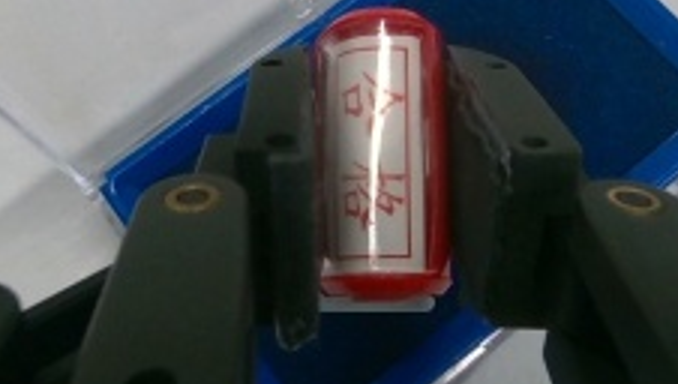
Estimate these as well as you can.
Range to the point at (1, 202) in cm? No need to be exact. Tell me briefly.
Looks like 17 centimetres.

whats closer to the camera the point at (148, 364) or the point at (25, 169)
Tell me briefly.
The point at (148, 364), it seems.

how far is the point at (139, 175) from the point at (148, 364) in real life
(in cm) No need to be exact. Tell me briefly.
Just about 10 centimetres.

